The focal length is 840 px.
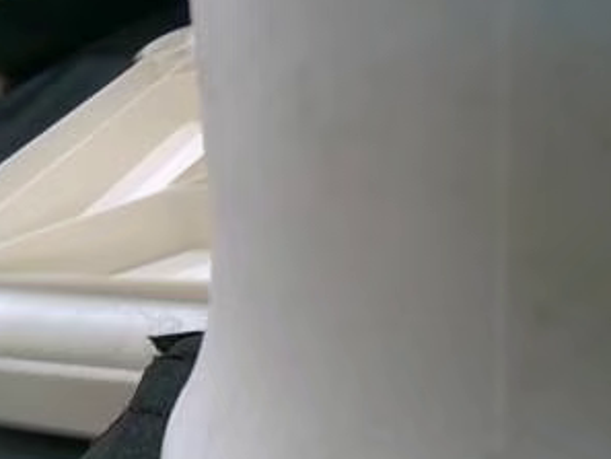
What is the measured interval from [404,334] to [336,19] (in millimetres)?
22

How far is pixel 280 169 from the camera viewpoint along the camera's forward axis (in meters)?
0.061

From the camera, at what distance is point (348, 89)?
2.21 inches

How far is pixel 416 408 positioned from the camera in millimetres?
58

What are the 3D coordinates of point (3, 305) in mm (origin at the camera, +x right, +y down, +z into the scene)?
(-122, 31, 363)

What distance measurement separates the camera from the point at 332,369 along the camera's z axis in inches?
2.39

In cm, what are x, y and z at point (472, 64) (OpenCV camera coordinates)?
(1.0, -1.0, 5.2)

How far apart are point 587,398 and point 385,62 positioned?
2.7cm

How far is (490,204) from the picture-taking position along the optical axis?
0.177 feet

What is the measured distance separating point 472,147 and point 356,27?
0.035 ft

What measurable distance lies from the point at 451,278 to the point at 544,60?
1.5cm

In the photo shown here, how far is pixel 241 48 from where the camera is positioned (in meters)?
0.062

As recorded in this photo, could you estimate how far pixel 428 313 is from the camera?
57mm

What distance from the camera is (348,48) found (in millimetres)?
55

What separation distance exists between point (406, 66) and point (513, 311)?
0.018m

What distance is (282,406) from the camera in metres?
0.063

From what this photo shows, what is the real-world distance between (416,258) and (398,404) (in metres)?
0.011

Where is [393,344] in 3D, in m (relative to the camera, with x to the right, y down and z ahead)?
(0.006, 0.008, 0.058)
